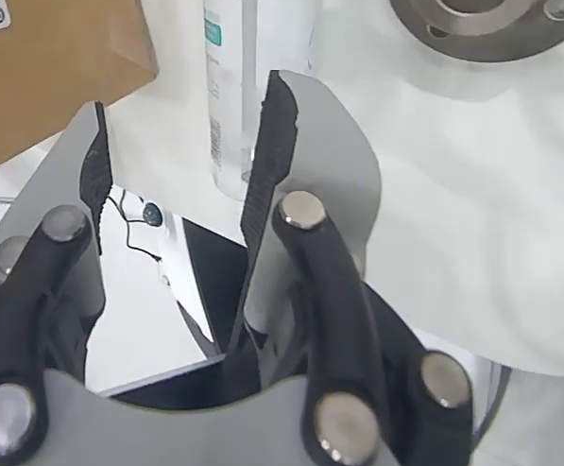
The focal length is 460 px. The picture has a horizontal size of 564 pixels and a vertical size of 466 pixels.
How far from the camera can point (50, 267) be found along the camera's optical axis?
76 mm

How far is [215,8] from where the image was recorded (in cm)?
13.9

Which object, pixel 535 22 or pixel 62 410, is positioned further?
pixel 535 22

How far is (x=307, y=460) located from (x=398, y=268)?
0.155 metres

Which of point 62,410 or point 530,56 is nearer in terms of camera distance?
point 62,410

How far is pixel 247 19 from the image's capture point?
136 millimetres

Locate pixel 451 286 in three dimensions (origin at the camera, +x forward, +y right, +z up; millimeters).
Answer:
(203, 65, -20)

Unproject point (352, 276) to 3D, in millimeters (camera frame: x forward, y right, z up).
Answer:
(83, 11, -7)

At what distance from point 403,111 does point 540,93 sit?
0.042 m

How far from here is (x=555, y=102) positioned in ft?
0.450

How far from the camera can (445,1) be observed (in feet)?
0.424

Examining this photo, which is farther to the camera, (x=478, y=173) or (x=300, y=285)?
(x=478, y=173)

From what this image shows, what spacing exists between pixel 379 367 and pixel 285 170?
4.1cm

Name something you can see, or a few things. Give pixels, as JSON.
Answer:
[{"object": "clear spray bottle", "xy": [258, 9]}]

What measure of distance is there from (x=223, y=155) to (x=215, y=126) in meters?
0.012

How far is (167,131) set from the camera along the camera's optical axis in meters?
0.255

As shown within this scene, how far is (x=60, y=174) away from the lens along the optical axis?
0.093m

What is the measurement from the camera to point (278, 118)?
108 millimetres
